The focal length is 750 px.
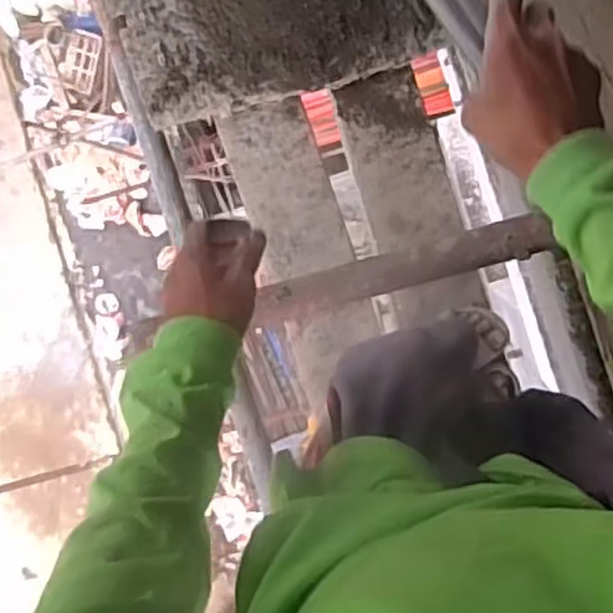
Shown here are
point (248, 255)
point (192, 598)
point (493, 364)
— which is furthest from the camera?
point (493, 364)

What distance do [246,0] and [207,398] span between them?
37.01 inches

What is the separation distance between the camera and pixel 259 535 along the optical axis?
1.508ft

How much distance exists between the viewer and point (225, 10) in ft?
4.073

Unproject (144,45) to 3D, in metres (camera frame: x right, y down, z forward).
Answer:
(-0.275, -0.450, 1.296)

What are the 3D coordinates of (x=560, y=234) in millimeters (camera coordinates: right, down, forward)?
(139, -40, 399)

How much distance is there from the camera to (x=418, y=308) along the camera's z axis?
1287 mm

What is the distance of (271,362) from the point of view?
1294 millimetres

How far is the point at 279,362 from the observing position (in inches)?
51.03

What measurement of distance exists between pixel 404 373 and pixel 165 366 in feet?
0.678

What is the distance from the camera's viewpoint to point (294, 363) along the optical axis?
4.260ft

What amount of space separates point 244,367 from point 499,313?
1.466ft

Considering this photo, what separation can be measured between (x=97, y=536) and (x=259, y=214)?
3.045ft

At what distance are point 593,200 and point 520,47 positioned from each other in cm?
10.2

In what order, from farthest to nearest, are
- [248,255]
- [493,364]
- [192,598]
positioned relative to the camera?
[493,364] > [248,255] > [192,598]

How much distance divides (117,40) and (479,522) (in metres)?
1.149

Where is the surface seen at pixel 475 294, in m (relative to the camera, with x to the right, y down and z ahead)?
(0.288, -0.022, 1.254)

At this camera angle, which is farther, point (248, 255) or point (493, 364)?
point (493, 364)

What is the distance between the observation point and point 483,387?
49.00 inches

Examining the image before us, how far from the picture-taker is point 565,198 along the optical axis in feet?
1.274

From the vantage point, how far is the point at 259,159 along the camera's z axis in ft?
4.244

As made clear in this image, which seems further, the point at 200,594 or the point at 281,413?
the point at 281,413

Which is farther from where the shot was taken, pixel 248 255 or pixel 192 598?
pixel 248 255
